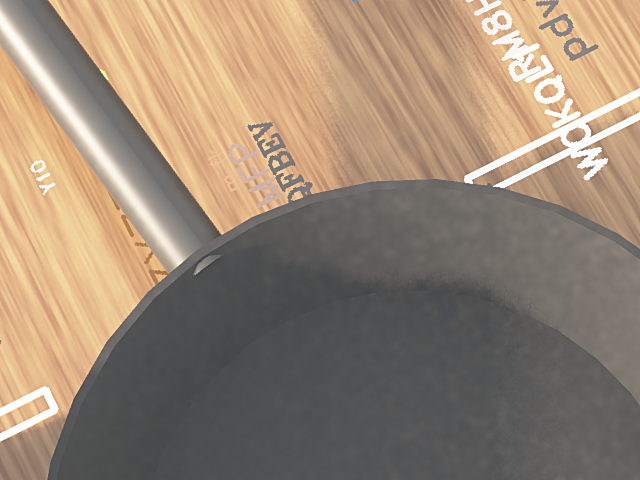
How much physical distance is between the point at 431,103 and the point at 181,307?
0.126 meters

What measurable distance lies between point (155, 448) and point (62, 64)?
0.432ft

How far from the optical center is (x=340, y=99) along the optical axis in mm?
608

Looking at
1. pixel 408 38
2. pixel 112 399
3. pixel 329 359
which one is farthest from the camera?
pixel 408 38

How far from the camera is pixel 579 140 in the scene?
0.603m

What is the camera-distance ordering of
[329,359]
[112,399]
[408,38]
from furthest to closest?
[408,38] → [329,359] → [112,399]

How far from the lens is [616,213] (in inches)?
23.45

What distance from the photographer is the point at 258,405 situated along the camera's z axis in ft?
1.874

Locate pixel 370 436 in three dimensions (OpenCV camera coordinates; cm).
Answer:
(1.7, 6.7, 56.8)

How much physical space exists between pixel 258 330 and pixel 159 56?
0.111 meters

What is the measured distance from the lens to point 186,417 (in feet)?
1.870

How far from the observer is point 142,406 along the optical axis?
0.553 m

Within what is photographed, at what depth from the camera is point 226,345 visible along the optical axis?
1.872 feet

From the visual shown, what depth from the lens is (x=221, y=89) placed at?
23.96 inches

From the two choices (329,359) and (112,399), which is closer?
(112,399)

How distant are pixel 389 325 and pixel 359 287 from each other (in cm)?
1.7

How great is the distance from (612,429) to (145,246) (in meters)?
0.174

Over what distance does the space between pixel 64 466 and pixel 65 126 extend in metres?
0.111

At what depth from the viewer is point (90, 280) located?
588mm

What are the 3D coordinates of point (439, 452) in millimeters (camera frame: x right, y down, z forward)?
(40, 72, 567)

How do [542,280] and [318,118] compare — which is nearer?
[542,280]

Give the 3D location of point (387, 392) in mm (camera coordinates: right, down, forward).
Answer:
(23, 52, 573)
